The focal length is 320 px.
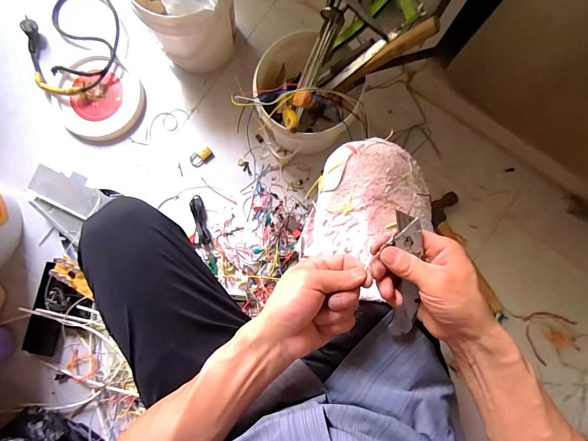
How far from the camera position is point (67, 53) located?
2.921ft

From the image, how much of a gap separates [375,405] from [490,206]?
0.663m

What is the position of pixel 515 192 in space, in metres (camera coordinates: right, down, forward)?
(0.550, -0.065, 0.832)

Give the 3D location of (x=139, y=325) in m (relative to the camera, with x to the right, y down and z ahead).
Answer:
(-0.196, 0.134, 0.391)

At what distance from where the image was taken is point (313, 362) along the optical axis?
41.0 cm

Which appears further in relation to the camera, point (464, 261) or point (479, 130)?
point (479, 130)

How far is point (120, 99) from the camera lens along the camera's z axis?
2.772 feet

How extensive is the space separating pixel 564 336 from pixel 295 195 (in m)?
0.735

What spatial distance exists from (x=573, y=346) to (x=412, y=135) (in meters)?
0.639

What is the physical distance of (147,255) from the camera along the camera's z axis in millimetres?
417

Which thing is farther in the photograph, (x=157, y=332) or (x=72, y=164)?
(x=72, y=164)

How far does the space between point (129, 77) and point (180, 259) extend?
2.113 feet

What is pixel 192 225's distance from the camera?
79.2 centimetres

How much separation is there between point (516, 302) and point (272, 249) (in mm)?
614

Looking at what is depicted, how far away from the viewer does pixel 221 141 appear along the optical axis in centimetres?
82.6

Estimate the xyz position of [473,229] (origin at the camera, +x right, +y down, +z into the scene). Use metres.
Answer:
(0.437, 0.027, 0.803)

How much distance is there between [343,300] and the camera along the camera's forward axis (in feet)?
1.046

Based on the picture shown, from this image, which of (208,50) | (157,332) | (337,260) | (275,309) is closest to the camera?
(275,309)

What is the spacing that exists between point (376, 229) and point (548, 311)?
0.694 metres

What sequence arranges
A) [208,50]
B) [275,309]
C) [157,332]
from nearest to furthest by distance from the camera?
[275,309] < [157,332] < [208,50]

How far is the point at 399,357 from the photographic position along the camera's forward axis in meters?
0.368

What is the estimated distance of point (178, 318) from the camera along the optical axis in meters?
0.405

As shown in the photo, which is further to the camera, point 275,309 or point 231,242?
point 231,242
